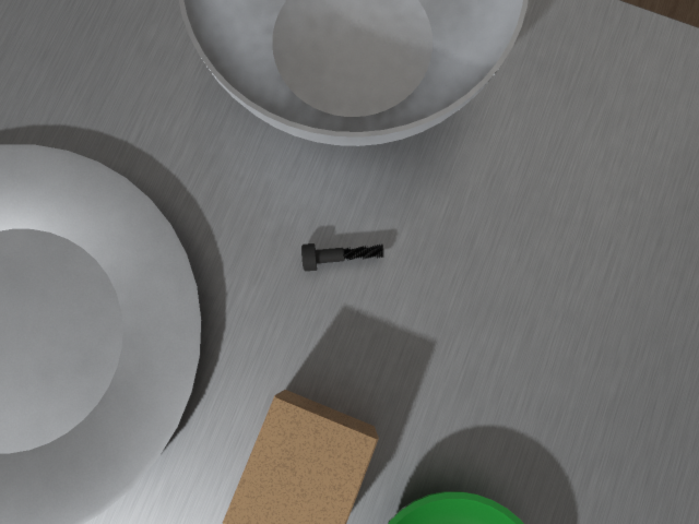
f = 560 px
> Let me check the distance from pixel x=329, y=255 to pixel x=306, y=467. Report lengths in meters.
0.110
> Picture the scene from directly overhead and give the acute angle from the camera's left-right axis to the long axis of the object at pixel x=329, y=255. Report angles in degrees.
5
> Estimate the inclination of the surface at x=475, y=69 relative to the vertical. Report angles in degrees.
29
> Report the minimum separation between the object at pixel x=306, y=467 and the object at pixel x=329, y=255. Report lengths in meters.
0.065
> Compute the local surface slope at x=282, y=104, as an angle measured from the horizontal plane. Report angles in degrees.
48
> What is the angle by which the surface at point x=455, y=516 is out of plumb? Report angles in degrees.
60
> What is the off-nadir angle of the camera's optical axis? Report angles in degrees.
9
